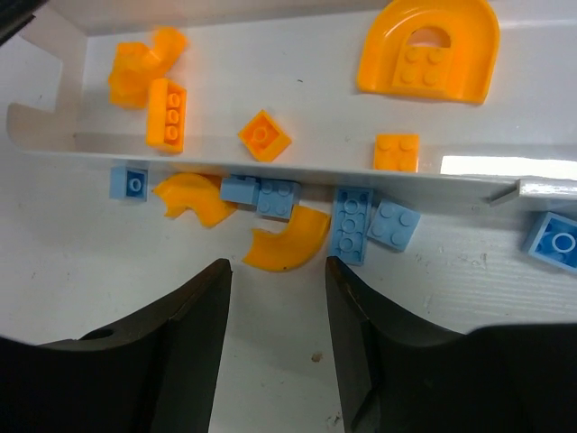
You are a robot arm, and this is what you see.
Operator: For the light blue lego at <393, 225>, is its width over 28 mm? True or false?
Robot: false
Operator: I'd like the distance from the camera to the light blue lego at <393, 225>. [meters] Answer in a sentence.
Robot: Relative to the camera, the light blue lego at <393, 225> sits at a depth of 0.138 m.
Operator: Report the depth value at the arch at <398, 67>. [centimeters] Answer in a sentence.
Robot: The arch at <398, 67> has a depth from the camera of 13.6 cm.
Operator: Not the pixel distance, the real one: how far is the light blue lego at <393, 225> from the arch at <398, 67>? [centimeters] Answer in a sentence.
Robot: The distance from the light blue lego at <393, 225> to the arch at <398, 67> is 6.1 cm.
